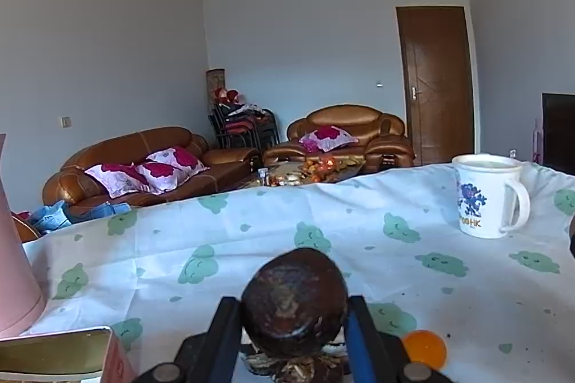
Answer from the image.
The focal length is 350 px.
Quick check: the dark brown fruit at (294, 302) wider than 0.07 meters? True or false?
false
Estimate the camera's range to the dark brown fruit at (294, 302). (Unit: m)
Its depth is about 0.110 meters.
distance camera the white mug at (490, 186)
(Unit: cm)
It's about 37.9 centimeters away.
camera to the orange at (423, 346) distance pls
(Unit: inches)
Its depth is about 8.1 inches.
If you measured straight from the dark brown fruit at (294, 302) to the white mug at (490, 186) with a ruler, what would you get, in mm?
roughly 368 millimeters
